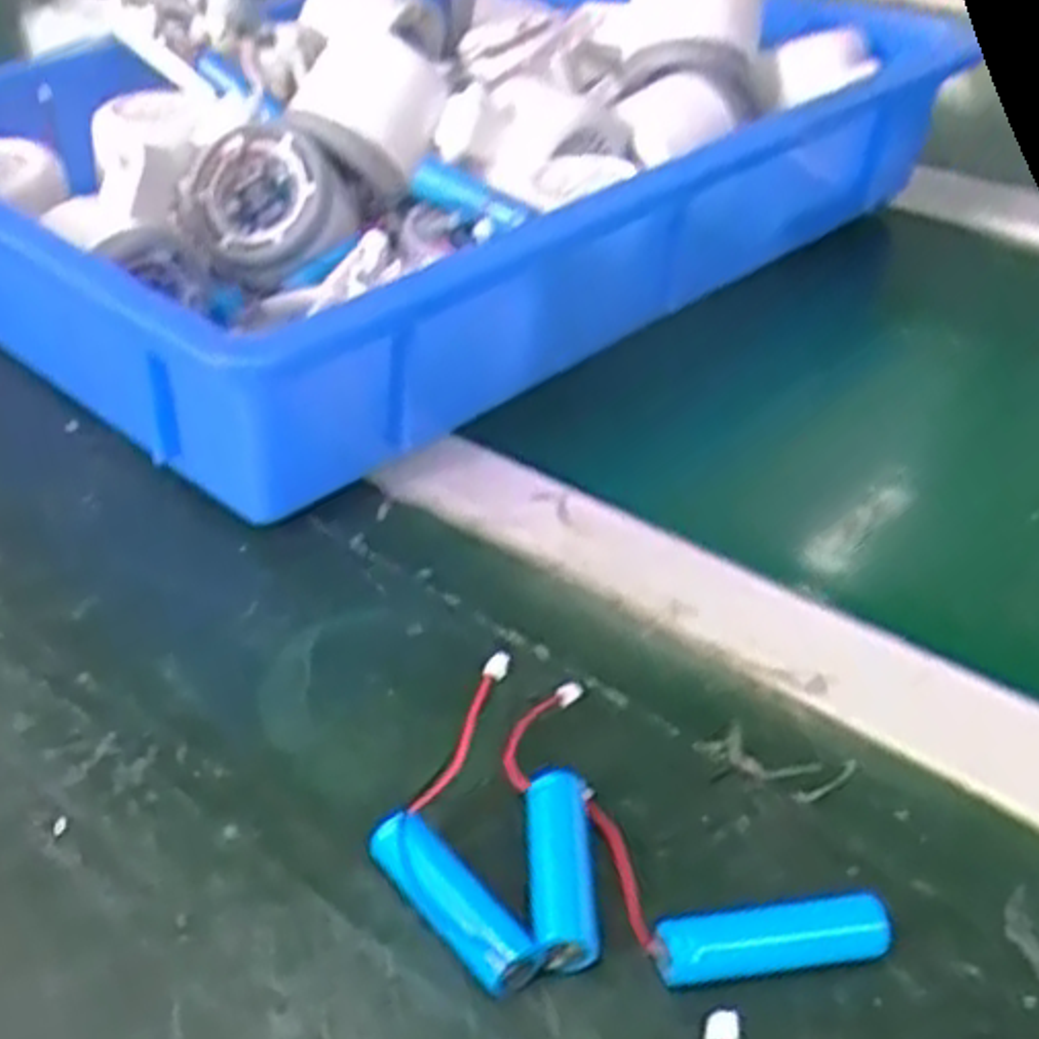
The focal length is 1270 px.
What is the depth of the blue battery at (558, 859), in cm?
31.0
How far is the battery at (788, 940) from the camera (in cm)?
29.2
